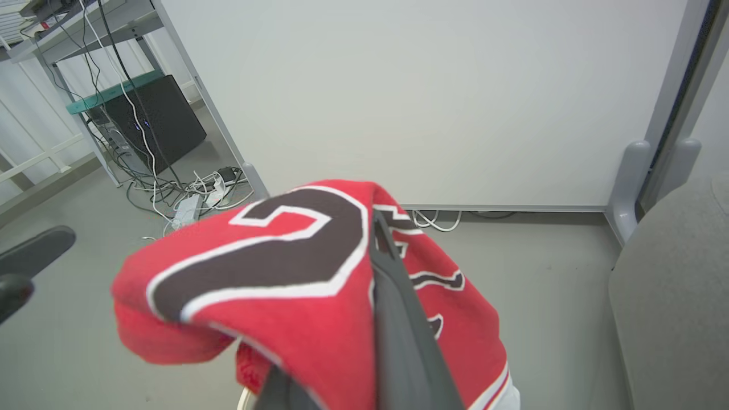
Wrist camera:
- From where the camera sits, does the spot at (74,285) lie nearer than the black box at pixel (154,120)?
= yes
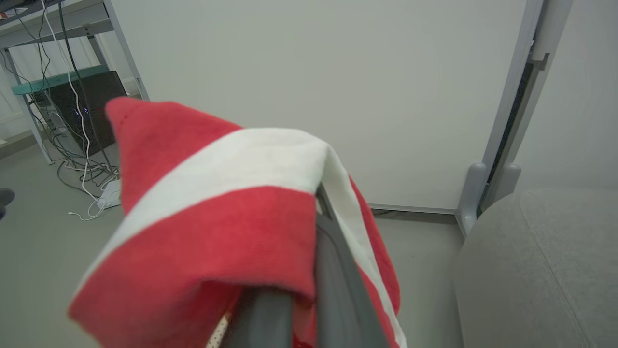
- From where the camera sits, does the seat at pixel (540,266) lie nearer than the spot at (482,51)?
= yes
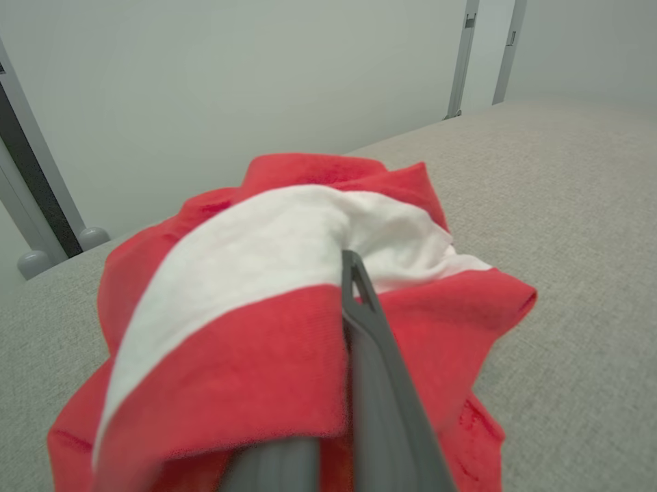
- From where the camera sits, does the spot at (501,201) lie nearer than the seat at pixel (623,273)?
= no
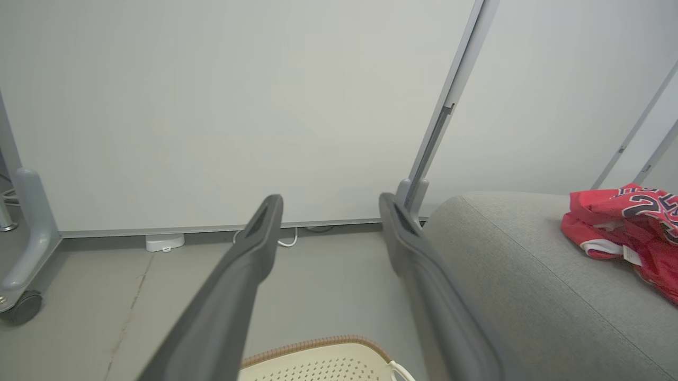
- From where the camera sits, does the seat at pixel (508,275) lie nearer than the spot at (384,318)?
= yes
